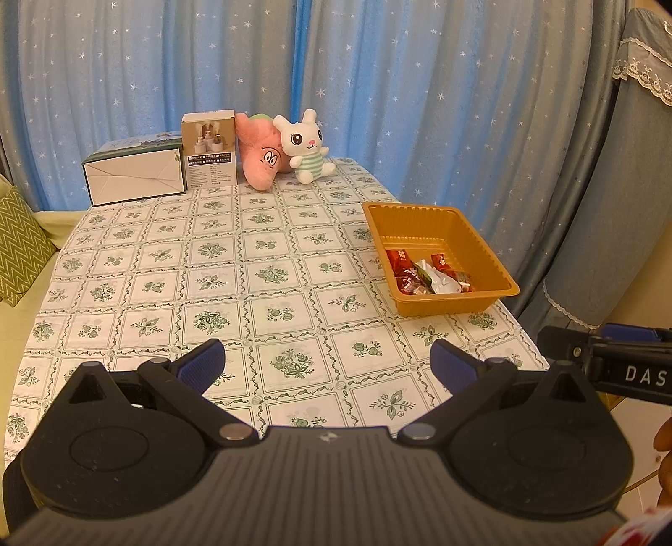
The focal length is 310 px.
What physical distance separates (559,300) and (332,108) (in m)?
1.17

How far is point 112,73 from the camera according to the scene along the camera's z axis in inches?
28.95

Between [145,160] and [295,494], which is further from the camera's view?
[145,160]

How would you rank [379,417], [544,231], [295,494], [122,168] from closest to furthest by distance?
[295,494], [379,417], [122,168], [544,231]

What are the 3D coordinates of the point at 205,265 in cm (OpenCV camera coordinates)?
(-21.1, 0.0, 51.4)

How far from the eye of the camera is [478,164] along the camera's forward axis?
1.08 meters

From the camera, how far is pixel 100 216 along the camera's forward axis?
60.9 cm

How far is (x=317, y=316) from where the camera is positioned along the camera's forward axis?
0.45 m

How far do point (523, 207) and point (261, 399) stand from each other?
1.23 meters

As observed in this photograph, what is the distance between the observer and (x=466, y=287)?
1.561 ft

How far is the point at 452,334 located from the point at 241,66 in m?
0.93

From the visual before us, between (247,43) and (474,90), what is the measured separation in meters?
0.76

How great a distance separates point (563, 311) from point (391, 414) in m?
1.17

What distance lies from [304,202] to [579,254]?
42.08 inches

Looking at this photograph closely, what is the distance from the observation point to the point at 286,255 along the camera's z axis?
1.809 ft

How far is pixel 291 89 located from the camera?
2.744 feet

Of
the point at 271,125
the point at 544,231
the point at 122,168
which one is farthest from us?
the point at 544,231

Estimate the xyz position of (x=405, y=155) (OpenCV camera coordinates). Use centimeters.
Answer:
(27.7, -39.3, 105.4)

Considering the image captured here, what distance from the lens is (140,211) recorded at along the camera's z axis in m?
0.63

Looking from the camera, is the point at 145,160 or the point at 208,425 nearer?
the point at 208,425

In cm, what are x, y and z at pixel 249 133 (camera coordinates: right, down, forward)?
(-19.6, -32.8, 71.8)

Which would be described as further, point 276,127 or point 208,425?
point 276,127

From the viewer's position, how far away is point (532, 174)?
1018 millimetres
